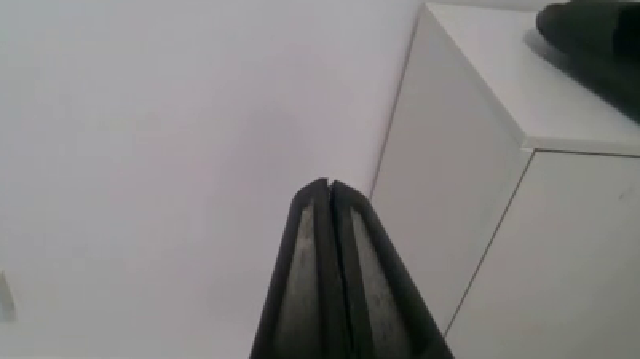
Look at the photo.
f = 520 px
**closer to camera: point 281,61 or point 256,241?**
Point 281,61

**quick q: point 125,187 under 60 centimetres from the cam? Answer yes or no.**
No

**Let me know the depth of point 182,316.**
91.4 centimetres

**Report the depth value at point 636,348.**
59.4 centimetres

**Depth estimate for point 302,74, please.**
68.1 centimetres

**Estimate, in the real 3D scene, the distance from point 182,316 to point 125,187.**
29.7 centimetres

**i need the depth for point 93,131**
68.3 centimetres

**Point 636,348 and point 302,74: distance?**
51.2 centimetres

